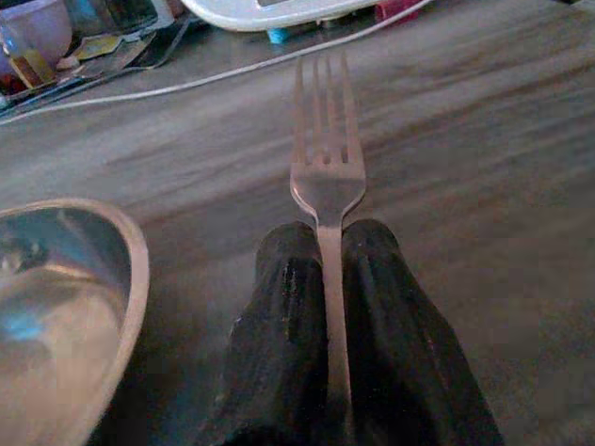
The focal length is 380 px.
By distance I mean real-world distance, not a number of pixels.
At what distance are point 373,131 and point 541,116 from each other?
6.5 centimetres

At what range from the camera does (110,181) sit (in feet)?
0.640

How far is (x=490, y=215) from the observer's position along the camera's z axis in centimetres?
11.7

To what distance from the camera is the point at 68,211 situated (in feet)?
0.411

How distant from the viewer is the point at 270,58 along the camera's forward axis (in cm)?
26.0

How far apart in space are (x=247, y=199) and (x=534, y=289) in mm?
99

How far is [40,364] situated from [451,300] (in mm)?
121

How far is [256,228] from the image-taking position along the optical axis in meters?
0.134

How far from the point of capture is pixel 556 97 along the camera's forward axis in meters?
0.153

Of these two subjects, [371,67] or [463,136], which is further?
[371,67]

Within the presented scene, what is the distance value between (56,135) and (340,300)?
0.259 meters

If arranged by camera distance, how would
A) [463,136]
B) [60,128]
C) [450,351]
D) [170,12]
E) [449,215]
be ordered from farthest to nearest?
1. [170,12]
2. [60,128]
3. [463,136]
4. [449,215]
5. [450,351]

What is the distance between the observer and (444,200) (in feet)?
0.411

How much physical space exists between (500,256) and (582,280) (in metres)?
0.019

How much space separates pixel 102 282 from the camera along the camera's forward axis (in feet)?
0.412

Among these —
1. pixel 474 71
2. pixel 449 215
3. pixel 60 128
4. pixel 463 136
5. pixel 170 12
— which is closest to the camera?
pixel 449 215

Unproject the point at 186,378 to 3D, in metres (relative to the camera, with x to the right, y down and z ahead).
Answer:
(-0.029, 0.040, 0.098)

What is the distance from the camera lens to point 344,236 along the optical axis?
10.4 centimetres

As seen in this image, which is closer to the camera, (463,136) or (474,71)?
(463,136)

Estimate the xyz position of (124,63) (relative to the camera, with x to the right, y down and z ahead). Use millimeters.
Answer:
(-156, -144, 339)

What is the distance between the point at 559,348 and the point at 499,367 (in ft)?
0.049

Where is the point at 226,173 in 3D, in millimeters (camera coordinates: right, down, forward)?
(-31, -22, 168)
